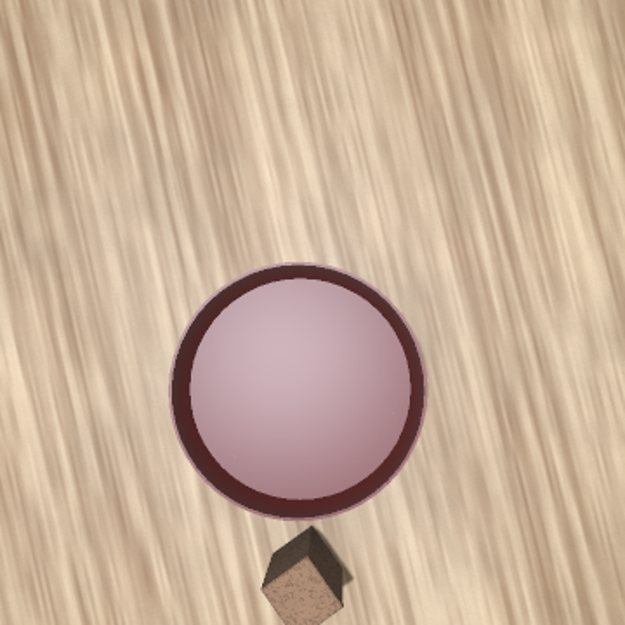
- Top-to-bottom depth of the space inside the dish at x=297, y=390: 28 mm
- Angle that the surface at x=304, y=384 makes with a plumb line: 90°
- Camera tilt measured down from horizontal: 87°
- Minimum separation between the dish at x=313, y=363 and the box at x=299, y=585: 8 mm
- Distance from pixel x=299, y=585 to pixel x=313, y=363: 112 mm
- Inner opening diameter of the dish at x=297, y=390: 113 mm
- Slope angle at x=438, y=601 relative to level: 0°
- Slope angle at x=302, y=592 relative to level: 0°
